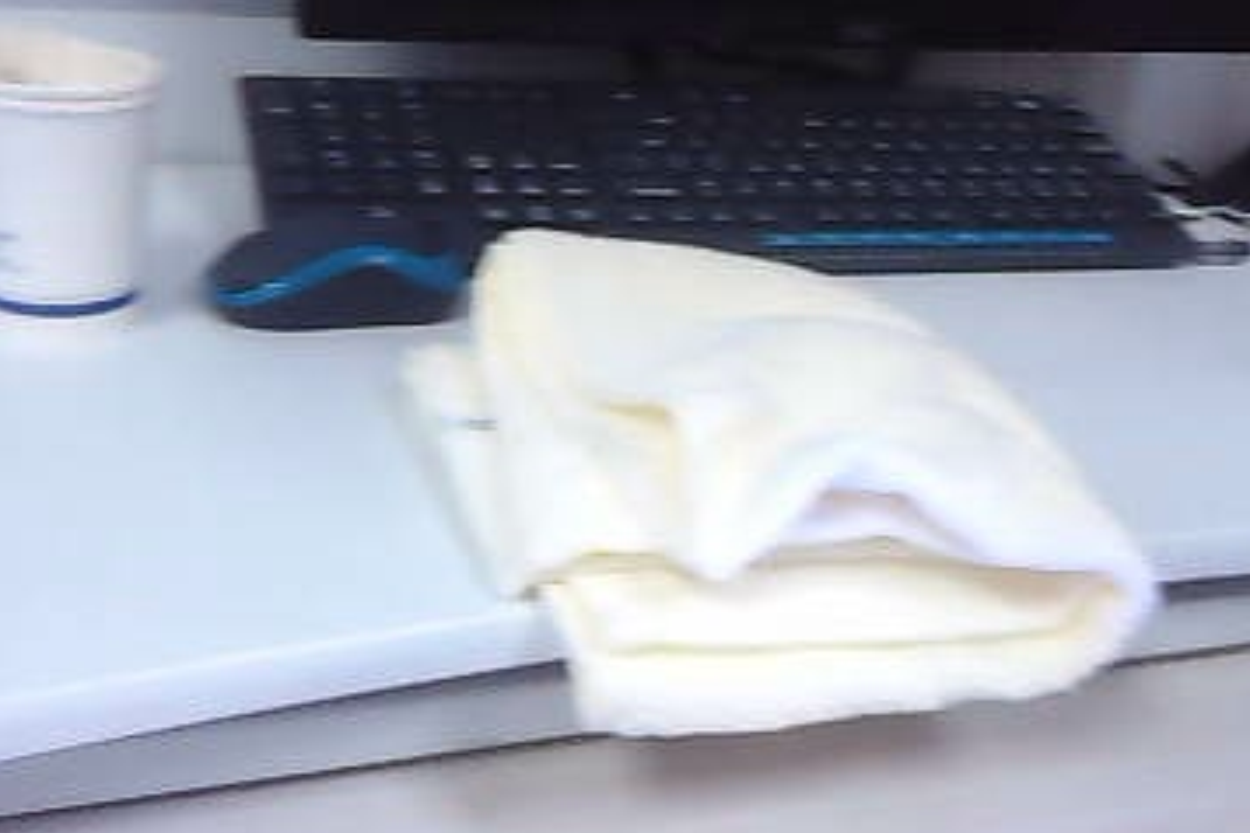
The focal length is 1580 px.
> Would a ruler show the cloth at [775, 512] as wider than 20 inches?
No.
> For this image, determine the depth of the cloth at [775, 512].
402 millimetres.
